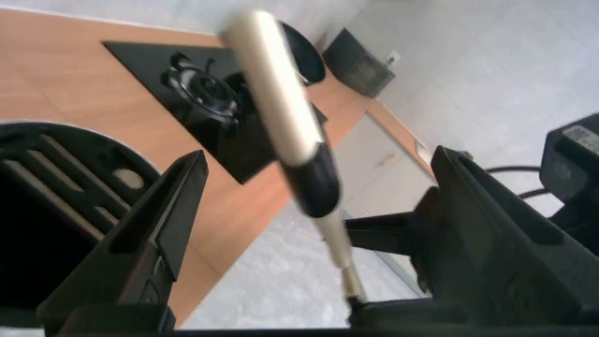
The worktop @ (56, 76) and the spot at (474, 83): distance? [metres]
approx. 1.69 m
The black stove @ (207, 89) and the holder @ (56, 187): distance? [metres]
approx. 0.54 m
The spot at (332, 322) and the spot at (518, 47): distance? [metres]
approx. 1.65 m
